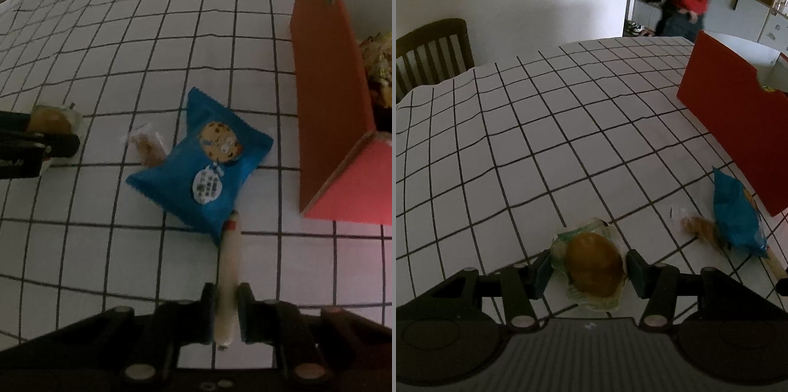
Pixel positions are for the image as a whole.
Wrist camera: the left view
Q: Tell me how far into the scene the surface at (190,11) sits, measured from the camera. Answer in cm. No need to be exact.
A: About 26 cm.
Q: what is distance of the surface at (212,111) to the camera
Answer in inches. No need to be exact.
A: About 7 in.
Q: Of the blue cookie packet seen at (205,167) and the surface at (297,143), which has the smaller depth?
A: The blue cookie packet seen at (205,167).
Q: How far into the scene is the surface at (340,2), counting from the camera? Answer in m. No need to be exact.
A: About 0.11 m.
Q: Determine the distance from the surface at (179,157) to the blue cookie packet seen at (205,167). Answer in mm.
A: About 15 mm.
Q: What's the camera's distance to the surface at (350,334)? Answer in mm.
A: About 63 mm.
